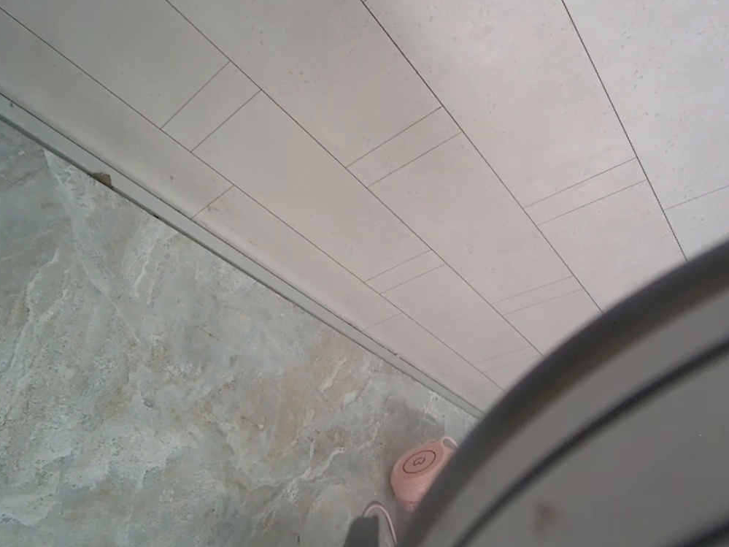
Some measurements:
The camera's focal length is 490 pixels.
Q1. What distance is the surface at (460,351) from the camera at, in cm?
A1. 88.0cm.

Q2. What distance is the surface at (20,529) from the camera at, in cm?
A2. 39.1cm.

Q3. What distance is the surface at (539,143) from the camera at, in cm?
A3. 50.5cm.

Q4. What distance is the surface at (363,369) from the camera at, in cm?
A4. 77.1cm.

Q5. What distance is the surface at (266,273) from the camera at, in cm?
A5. 67.9cm.

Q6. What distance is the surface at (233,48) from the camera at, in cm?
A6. 45.0cm.

